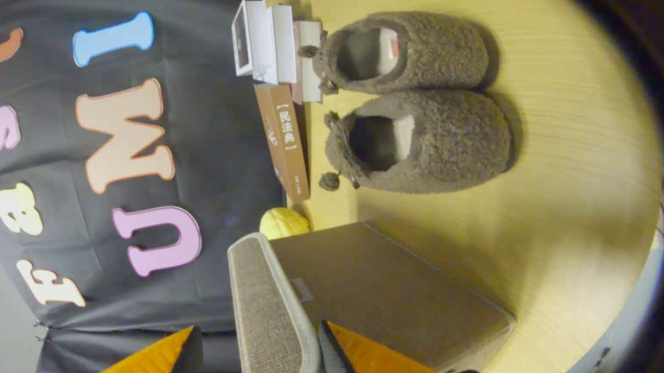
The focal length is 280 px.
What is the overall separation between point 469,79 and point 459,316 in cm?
18.7

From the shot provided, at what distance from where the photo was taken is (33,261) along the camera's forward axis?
61.7cm

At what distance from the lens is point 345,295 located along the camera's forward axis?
0.686ft

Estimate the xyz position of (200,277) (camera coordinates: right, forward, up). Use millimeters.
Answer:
(-484, 925, -391)

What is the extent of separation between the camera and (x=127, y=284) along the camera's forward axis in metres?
0.813

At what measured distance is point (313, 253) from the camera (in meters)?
0.290

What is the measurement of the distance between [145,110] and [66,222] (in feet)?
1.852

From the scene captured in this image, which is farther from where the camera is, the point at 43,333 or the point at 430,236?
the point at 43,333

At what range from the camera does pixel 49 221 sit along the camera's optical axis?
0.643 m

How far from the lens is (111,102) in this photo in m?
0.678

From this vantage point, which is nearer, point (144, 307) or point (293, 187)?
point (293, 187)

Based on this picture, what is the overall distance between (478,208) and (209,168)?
830 millimetres

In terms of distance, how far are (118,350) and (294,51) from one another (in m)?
1.312

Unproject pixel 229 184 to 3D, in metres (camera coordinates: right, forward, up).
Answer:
(-0.336, 0.896, 0.012)

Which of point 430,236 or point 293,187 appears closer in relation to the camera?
point 430,236

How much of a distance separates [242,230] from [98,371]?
93.3 cm

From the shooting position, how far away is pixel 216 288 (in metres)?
0.958

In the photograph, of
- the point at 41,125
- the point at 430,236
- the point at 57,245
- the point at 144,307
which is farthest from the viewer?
the point at 144,307

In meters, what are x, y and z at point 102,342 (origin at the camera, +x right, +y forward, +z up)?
(-0.920, 0.709, -0.743)

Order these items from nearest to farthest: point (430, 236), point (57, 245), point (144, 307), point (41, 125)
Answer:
point (430, 236)
point (41, 125)
point (57, 245)
point (144, 307)

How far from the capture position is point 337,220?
49.6 centimetres

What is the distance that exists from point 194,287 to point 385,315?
98.8 centimetres

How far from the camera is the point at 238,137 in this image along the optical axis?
0.870m
